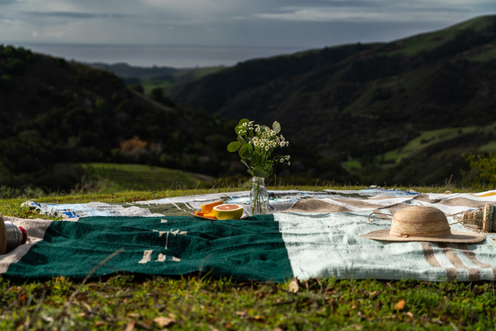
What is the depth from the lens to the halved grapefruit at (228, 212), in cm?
447.7
